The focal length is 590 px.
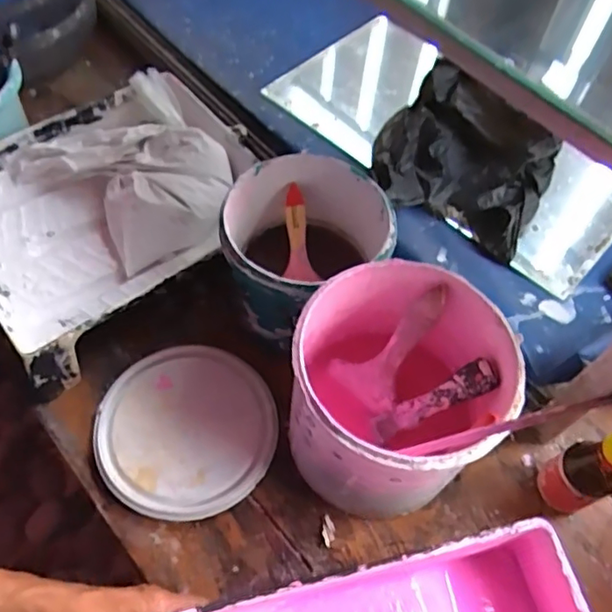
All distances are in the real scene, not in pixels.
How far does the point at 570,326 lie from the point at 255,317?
352mm

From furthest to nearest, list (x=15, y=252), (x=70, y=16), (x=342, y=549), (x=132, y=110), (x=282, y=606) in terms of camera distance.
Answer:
(x=70, y=16) → (x=132, y=110) → (x=15, y=252) → (x=342, y=549) → (x=282, y=606)

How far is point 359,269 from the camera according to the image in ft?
1.651

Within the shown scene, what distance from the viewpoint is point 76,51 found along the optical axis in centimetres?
87.1

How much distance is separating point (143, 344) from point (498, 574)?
432 millimetres

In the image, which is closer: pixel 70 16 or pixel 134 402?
pixel 134 402

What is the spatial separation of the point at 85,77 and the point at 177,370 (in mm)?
535

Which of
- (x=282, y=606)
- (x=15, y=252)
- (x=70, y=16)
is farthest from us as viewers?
(x=70, y=16)

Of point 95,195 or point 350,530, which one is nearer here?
point 350,530

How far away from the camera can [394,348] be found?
0.548 metres

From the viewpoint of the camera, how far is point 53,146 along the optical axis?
72.7 centimetres

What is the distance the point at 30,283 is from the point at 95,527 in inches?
31.96

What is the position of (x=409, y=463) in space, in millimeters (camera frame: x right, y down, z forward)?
(74, 112, 419)

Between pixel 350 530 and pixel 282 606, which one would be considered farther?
pixel 350 530

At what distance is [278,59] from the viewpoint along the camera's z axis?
936 mm

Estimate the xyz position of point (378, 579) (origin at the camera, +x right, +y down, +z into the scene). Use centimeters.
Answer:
(6.2, 23.4, 50.2)

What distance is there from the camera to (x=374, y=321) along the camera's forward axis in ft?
1.923

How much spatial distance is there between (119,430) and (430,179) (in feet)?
1.545

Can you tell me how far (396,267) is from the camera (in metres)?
0.513

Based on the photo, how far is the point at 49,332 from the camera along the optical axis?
603 millimetres

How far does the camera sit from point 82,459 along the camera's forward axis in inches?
23.33

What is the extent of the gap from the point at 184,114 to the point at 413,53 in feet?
2.613

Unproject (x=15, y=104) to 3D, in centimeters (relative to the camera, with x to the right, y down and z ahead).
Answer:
(-35.3, -24.4, 71.3)
